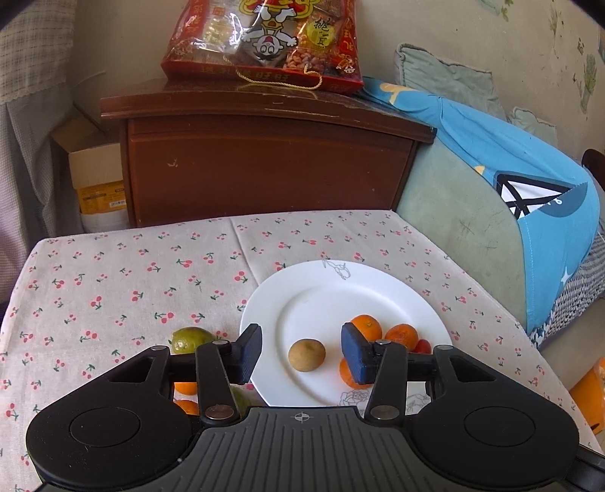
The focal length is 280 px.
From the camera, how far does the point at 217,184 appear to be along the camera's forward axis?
1.189 ft

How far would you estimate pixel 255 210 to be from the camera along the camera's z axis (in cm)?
40.6

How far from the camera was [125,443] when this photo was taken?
1.72 inches

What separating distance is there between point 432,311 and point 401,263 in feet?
0.330

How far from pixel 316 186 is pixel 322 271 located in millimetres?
167

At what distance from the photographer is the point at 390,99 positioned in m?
0.487

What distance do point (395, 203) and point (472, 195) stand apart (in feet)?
0.546

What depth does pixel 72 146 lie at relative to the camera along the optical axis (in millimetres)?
367

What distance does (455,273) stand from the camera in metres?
0.370

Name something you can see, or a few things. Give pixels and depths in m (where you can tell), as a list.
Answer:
- white plate [379, 291]: 0.301 m
- bench [113, 288]: 0.242 m
- green citrus [193, 339]

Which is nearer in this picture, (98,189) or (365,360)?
(365,360)

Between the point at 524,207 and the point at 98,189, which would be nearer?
the point at 524,207

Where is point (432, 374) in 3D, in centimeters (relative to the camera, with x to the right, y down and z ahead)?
(4.5, 3.9, 8.6)

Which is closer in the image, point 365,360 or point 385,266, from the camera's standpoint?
point 365,360

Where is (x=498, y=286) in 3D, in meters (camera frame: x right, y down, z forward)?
(0.267, 0.034, 0.321)

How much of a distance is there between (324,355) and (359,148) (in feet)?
1.019

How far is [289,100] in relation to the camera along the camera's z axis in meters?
0.305

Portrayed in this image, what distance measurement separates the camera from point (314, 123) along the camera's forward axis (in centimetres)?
34.9
